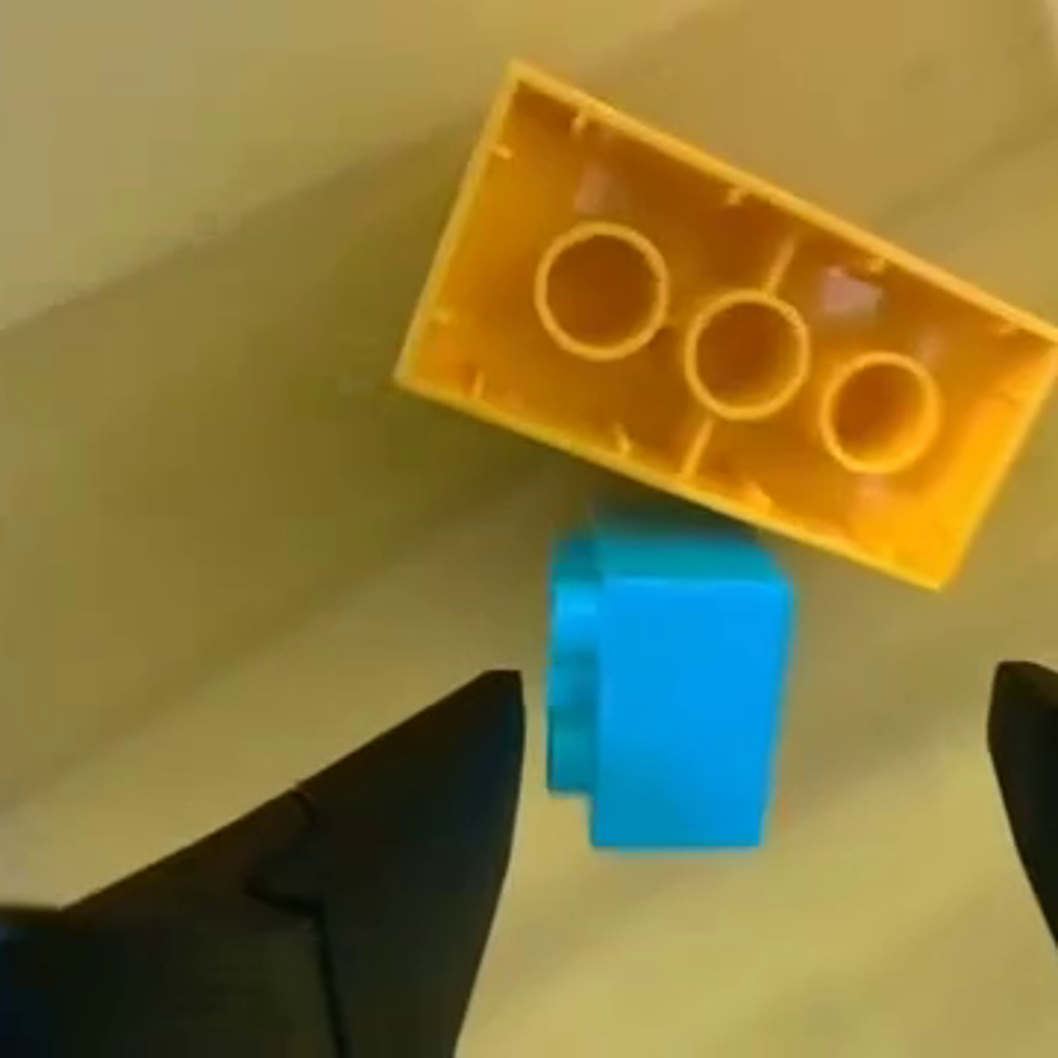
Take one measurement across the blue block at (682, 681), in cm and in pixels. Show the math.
Actual span ≈ 2.5 cm
Opposite edges: (548, 681), (783, 681)
Span in the image = 783 − 548 = 235 px
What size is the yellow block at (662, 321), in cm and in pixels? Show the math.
Actual span ≈ 6.2 cm
Opposite edges: (453, 220), (998, 485)
Span in the image = √((998 − 453)² + (485 − 220)²) = 606 px
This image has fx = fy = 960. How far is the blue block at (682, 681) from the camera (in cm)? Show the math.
Depth = focal length × actual span ÷ span in the image = 960 × 2.5 ÷ 235 = 10.2 cm
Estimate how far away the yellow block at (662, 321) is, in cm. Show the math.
Depth = focal length × actual span ÷ span in the image = 960 × 6.2 ÷ 606 = 9.8 cm
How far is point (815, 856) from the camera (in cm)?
15.1
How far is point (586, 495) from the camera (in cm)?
12.6
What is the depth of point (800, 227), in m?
0.094
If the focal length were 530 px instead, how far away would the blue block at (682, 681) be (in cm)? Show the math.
Depth = focal length × actual span ÷ span in the image = 530 × 2.5 ÷ 235 = 5.6 cm
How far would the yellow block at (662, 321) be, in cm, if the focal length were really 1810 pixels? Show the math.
Depth = focal length × actual span ÷ span in the image = 1810 × 6.2 ÷ 606 = 18.5 cm
